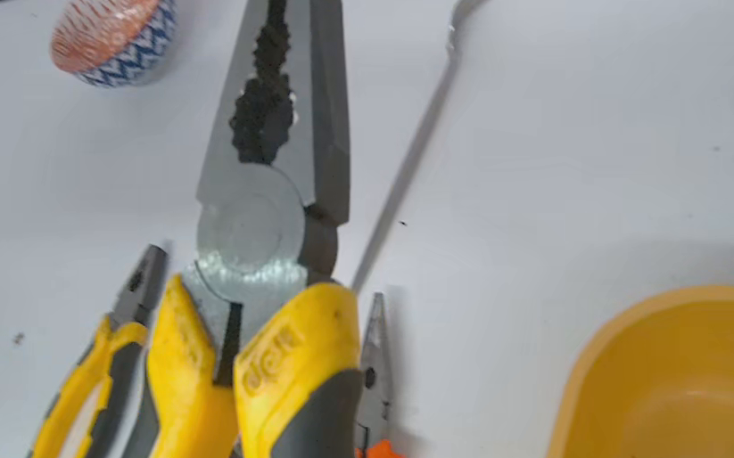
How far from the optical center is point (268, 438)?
0.261 ft

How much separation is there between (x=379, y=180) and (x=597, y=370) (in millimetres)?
179

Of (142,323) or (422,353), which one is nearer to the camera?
(422,353)

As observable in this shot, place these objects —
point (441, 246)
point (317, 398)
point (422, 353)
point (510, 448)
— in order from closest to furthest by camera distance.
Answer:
point (317, 398) → point (510, 448) → point (422, 353) → point (441, 246)

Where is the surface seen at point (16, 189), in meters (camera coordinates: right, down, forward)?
(-0.307, -0.032, 0.491)

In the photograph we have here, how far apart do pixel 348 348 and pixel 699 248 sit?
25.5 cm

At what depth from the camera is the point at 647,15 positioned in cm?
36.5

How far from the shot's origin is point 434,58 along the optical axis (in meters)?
0.403

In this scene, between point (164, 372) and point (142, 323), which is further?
point (142, 323)

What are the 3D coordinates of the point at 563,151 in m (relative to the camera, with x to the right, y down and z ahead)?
(0.103, -0.038, 0.337)

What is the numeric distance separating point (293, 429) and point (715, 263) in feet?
0.863

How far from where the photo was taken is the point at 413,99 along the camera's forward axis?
1.282 feet

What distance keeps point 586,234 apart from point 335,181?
234mm

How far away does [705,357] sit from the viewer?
23.9cm

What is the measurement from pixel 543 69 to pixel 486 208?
3.62 inches

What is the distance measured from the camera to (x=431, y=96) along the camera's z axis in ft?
1.268

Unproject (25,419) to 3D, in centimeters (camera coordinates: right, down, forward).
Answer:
(-22.7, 11.9, 36.6)

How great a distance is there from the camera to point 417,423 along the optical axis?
288 millimetres

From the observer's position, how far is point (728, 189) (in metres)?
0.301

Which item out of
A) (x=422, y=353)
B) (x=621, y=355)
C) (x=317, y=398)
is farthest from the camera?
(x=422, y=353)

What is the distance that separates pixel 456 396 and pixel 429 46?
222 millimetres

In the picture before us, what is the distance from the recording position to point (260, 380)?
0.082 metres

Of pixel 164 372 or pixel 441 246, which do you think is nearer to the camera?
pixel 164 372
